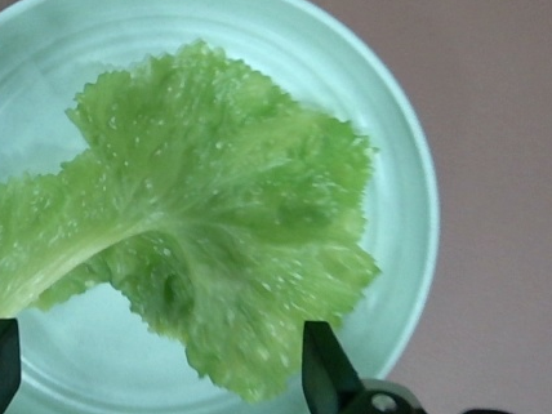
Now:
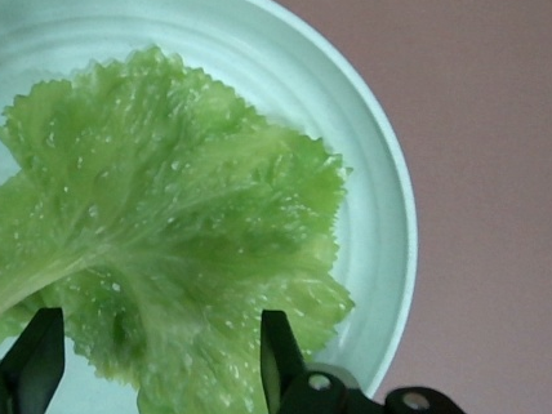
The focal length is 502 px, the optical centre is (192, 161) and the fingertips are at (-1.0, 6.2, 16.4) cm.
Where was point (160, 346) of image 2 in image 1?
[206, 300]
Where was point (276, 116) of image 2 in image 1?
[309, 102]
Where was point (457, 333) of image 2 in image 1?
[479, 304]
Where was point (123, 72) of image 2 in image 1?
[174, 64]
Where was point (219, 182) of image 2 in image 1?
[258, 159]
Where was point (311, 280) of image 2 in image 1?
[340, 247]
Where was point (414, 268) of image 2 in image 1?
[437, 242]
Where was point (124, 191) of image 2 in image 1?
[175, 167]
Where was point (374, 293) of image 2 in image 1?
[399, 262]
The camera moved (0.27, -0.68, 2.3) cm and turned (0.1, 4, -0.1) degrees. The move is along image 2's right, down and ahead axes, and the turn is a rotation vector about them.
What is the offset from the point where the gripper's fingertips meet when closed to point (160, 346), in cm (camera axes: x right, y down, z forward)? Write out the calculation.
Match in image 1: (206, 300)
Lens distortion: small
With the camera's turn undone = (206, 300) rotated by (-0.1, -4, 0.1) degrees = (171, 301)
Disparity in y = 301 - 346 = -45 px
Pixels from centre = 301 - 161 = 140 px
Depth = (focal length * move down - pixels from centre * move ahead) / disparity = (502 * (-0.68) - 140 * 2.3) / (-45) = (-341.36 - 322) / (-45) = -663.36 / (-45) = 14.7 cm
Right of the camera = (x - centre x) * depth / focal length = (160 - 192) * 14.7 / 502 = -0.9 cm
Down from the camera = (y - centre y) * depth / focal length = (346 - 161) * 14.7 / 502 = 5.4 cm
From the fingertips = (right, down, depth) - fingertips = (-0.9, 5.4, 14.7) - (-1.0, 6.2, 16.4) = (0.1, -0.8, -1.7) cm
Would the fingertips close on that exact spot? yes
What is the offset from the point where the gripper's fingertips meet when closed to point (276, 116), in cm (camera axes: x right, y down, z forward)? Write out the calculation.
Match in image 1: (309, 102)
Lens distortion: small, but there's too little parallax to triangulate reliably
Depth by eye ≈ 16.1 cm
Right of the camera = (x - centre x) * depth / focal length = (276 - 192) * 16.1 / 502 = 2.7 cm
Down from the camera = (y - centre y) * depth / focal length = (116 - 161) * 16.1 / 502 = -1.4 cm
From the fingertips = (right, down, depth) - fingertips = (2.7, -1.4, 16.1) - (-1.0, 6.2, 16.4) = (3.7, -7.6, -0.3) cm
Would the fingertips close on that exact spot? no
